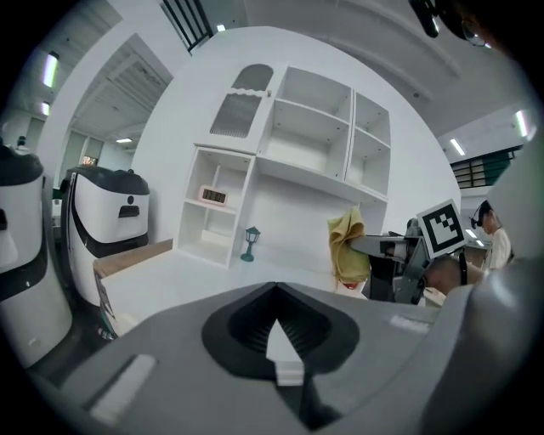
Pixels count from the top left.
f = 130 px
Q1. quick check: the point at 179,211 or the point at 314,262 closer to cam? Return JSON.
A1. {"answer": "point at 179,211"}

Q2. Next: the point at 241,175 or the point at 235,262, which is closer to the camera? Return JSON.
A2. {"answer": "point at 235,262"}

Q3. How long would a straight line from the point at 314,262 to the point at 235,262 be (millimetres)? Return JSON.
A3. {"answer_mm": 515}

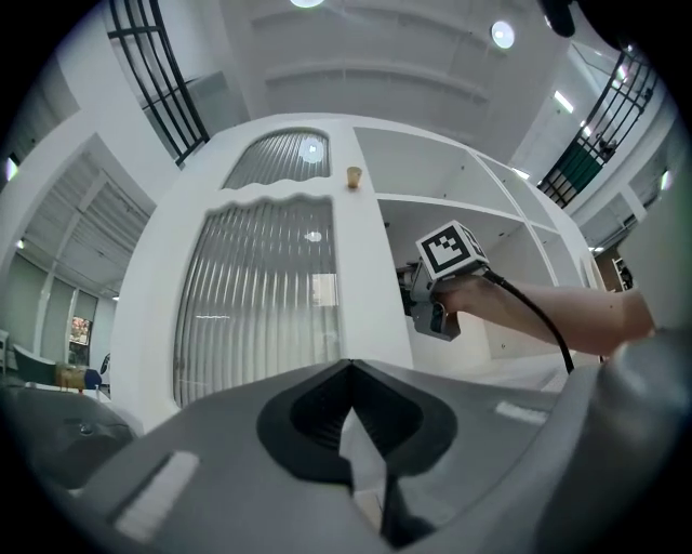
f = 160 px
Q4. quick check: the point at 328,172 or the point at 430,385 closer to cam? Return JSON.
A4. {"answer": "point at 430,385"}

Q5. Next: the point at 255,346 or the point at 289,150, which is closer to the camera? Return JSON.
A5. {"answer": "point at 255,346"}

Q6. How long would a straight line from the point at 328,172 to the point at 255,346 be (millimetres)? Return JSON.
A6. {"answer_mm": 240}

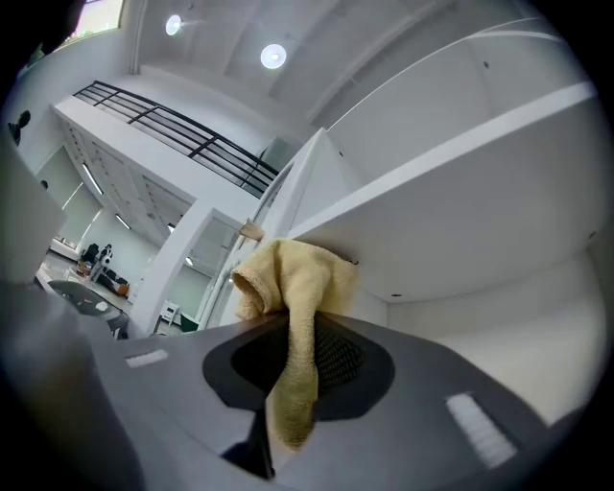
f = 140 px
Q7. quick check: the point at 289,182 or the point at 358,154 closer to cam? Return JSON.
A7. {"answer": "point at 289,182"}

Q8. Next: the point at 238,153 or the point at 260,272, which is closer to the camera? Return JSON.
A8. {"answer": "point at 260,272"}

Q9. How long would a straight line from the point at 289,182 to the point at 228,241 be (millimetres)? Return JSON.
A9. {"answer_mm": 2443}

